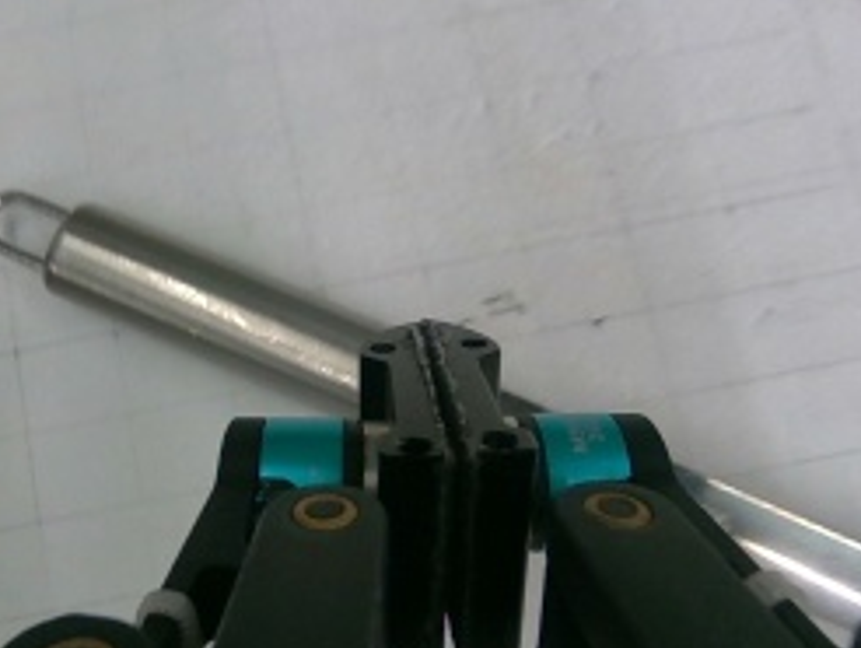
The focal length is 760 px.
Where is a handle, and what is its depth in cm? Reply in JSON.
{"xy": [201, 309], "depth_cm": 16.7}
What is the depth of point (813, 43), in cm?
17.6
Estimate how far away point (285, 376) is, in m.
0.169
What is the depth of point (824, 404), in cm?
16.3
